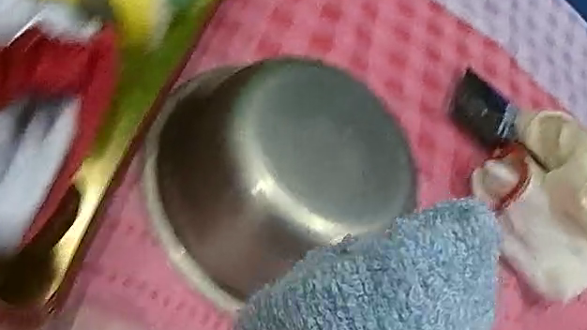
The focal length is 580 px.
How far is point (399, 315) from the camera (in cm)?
10.3
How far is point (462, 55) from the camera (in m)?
0.373
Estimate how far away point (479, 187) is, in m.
0.307
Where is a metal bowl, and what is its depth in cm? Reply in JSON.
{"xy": [276, 157], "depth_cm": 19.5}
